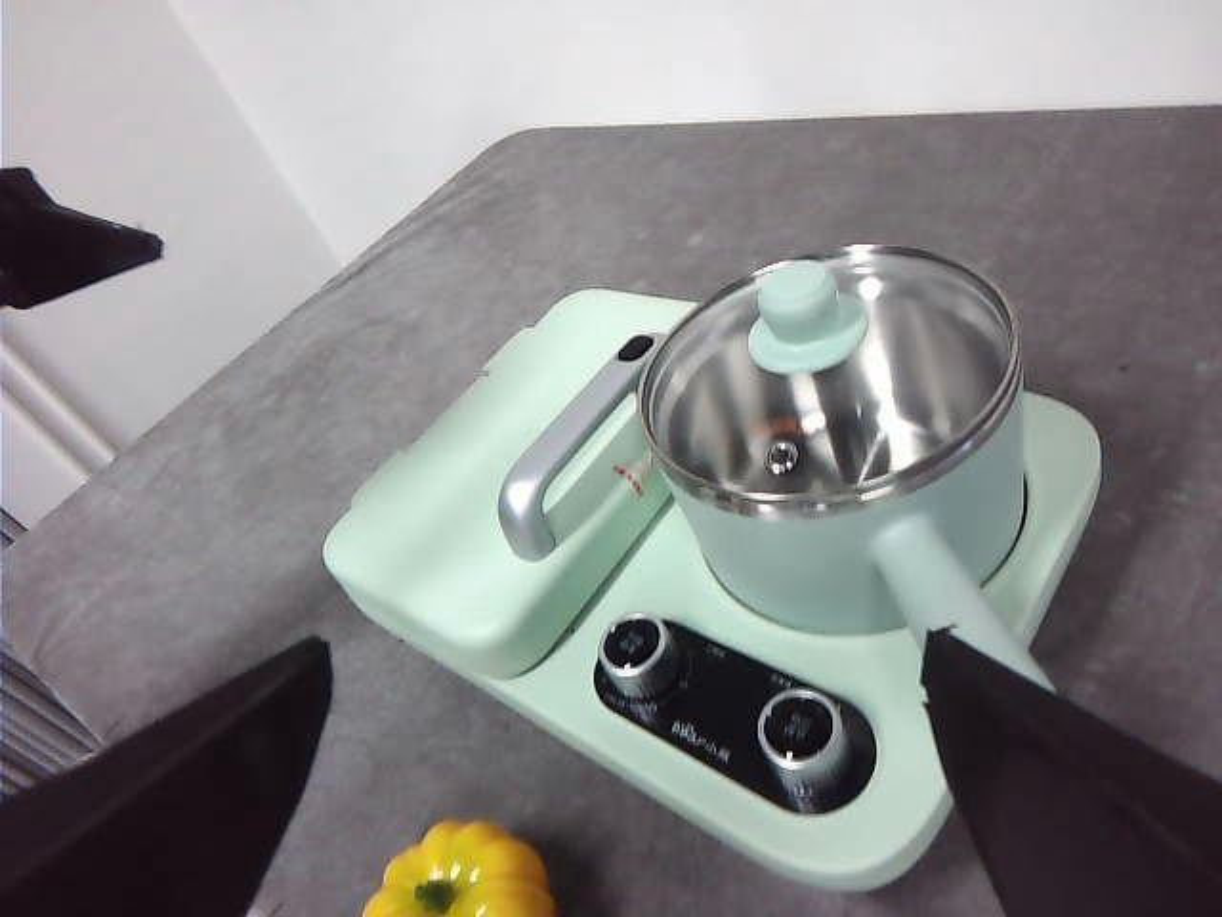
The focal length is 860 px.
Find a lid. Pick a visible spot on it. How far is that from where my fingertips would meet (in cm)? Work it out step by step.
Where the fingertips would meet: pixel (633, 662), depth ≈ 12.3 cm
Lid: pixel (842, 373), depth ≈ 35.3 cm
Forward = object depth − fingertip depth = 35.3 − 12.3 = 23.0 cm
Right of the fingertips ≈ 8.8 cm
Down from the fingertips ≈ -6.3 cm
Total distance = √(forward² + right² + down²) = √(23.0² + 8.8² + (-6.3)²) = 25.4 cm
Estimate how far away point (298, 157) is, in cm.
152.3
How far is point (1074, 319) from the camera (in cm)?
52.8
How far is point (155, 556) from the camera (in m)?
0.703
